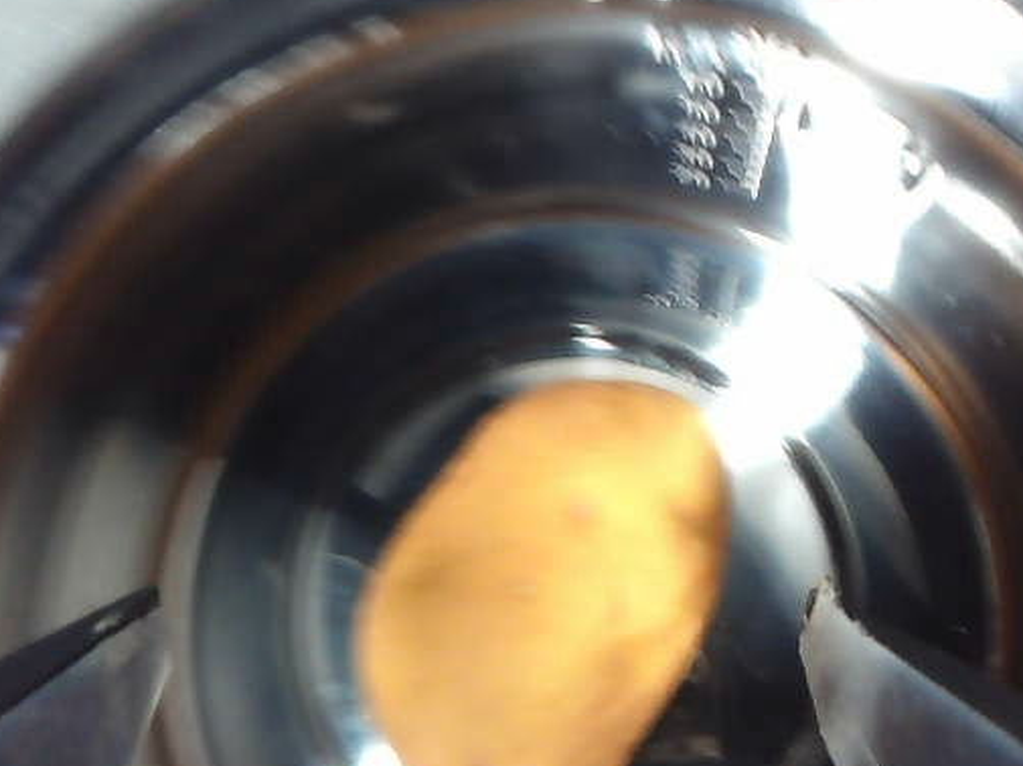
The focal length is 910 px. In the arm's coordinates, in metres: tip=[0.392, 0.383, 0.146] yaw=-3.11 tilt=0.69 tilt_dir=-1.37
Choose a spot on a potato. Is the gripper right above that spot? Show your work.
Potato: at (543, 602)
Spot straight below the gripper: (502, 627)
Offset right in the image ~ 0.007 m
Offset up in the image ~ 0.004 m
Image right, in the arm's axes = (cos(yaw), sin(yaw)) = (cos(-3.11), sin(-3.11)) = (-1.000, -0.032)
Image up, in the arm's axes = (-sin(yaw), cos(yaw)) = (0.032, -1.000)
Move = offset right * image right + offset up * image up = 0.007 * (-1.000, -0.032) + 0.004 * (0.032, -1.000) = (-0.007, -0.004) m
Goal = tip + move = (0.392, 0.383) + (-0.007, -0.004) = (0.385, 0.379) m
Length of the move = sqrt((-0.007)**2 + (-0.004)**2) = 0.008 m
Lined up (within 0.02 m)? 0.008 < 0.02, so yes
